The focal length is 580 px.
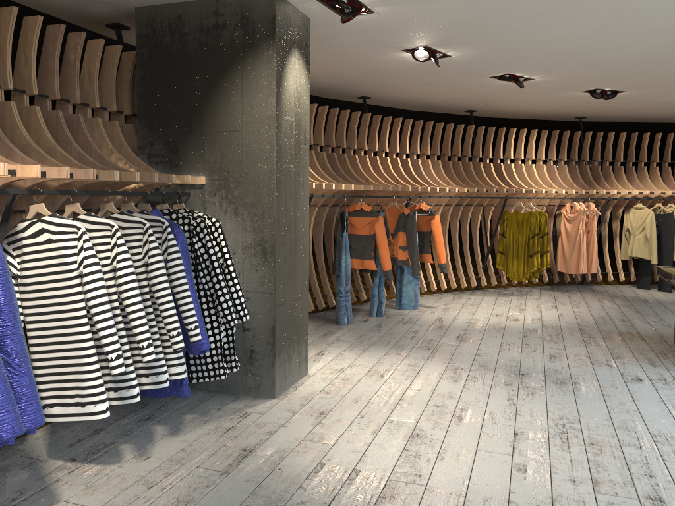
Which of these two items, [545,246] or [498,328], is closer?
[498,328]

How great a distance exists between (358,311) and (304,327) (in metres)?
2.76

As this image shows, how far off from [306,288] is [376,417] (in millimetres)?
1223

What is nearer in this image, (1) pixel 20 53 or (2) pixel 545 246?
(1) pixel 20 53

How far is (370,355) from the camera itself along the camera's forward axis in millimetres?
5248

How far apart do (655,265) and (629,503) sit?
8022mm

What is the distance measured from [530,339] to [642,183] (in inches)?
209

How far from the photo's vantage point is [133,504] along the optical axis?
268cm

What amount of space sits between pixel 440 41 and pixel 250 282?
107 inches

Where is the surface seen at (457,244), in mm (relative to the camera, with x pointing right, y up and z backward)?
(1808, -17, -8833)

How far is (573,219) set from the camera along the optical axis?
8.80 m

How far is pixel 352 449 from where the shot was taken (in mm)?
3290

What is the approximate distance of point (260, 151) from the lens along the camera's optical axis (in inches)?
157

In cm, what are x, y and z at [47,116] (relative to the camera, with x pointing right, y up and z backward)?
(-190, 83, -383)

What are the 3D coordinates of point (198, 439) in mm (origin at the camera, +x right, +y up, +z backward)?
(-810, -1145, -3398)

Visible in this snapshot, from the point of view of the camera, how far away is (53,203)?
3.64 meters

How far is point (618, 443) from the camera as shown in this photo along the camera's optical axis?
3.39 meters

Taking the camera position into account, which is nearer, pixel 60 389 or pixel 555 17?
pixel 60 389

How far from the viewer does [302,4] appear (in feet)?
13.6

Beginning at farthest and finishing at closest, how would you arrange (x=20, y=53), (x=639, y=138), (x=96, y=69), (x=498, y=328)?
(x=639, y=138)
(x=498, y=328)
(x=96, y=69)
(x=20, y=53)

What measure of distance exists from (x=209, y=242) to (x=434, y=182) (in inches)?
203

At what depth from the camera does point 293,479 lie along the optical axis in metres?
2.92

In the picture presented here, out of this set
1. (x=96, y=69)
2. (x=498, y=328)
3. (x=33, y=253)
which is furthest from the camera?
(x=498, y=328)
